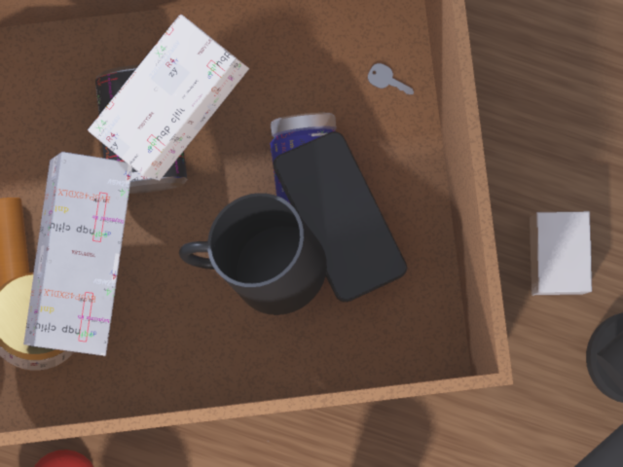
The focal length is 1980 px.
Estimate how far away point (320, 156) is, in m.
1.80
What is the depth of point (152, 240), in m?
1.86
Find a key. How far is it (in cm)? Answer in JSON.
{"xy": [385, 79], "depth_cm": 187.5}
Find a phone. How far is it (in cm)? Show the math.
Pixel: (341, 215)
Edges: (304, 144), (375, 288)
Apparent span = √((375 - 304)² + (288 - 144)²) = 161 px
Physical span ≈ 14.6 cm
Depth = focal length · physical span / apparent span = 1980 · 14.6 / 161 = 179.6 cm
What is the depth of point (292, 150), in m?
1.80
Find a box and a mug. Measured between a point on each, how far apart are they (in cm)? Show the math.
Box: at (560, 253), depth ≈ 182.1 cm
Mug: at (263, 254), depth ≈ 178.4 cm
Difference in the image plane ≈ 27.2 cm
Depth difference = 182.1 - 178.4 = 3.7 cm
Distance = √(difference in the image plane² + depth difference²) = √(27.2² + 3.7²) = 27.5 cm
